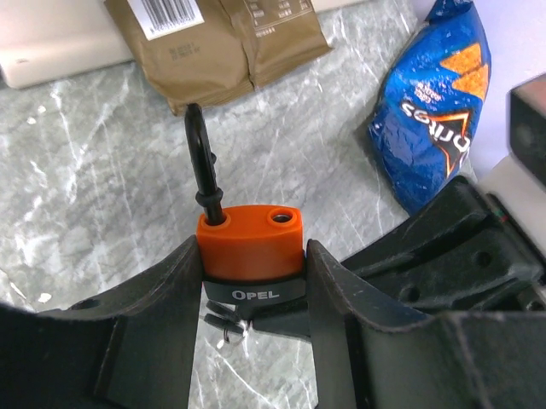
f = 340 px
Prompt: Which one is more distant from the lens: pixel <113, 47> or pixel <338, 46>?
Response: pixel <338, 46>

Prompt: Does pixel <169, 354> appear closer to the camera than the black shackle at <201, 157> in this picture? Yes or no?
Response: yes

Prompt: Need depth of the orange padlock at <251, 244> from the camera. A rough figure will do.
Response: 0.13 m

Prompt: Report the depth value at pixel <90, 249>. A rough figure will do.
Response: 0.24 m

